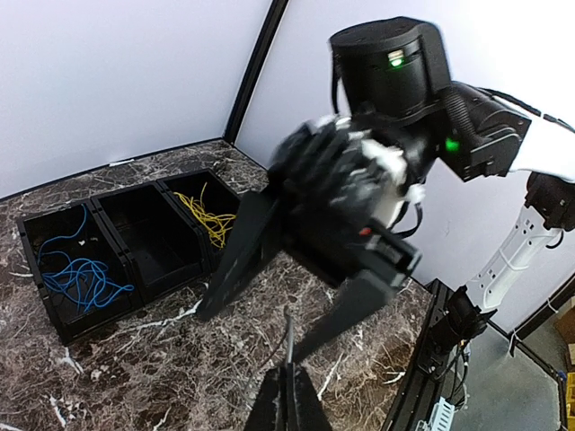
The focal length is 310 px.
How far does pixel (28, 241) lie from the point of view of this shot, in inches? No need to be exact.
12 in
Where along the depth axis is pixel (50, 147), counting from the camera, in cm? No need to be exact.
47 cm
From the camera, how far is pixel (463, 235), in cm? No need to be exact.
65 cm
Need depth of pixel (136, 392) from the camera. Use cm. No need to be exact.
30 cm
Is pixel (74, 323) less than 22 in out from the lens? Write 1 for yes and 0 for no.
1
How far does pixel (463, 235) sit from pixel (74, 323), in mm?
775 mm
